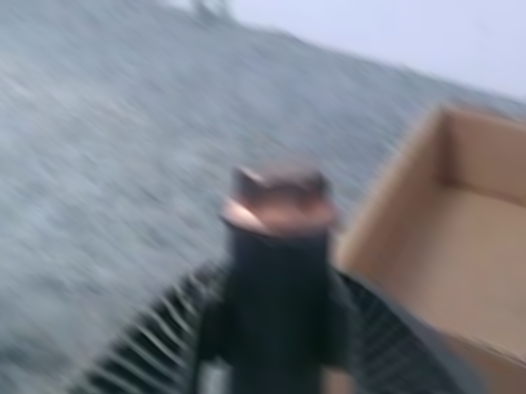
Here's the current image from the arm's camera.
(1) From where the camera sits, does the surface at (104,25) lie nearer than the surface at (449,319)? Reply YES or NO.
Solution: NO.
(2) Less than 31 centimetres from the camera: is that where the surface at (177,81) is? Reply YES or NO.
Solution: NO.
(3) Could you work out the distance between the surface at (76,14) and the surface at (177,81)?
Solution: 14.0 centimetres.
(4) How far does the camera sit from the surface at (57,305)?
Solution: 23.3 centimetres.
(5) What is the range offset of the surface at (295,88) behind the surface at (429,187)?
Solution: 11.0 centimetres.
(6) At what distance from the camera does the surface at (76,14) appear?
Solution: 49.1 centimetres.
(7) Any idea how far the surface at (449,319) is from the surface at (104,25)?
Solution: 35.2 centimetres.
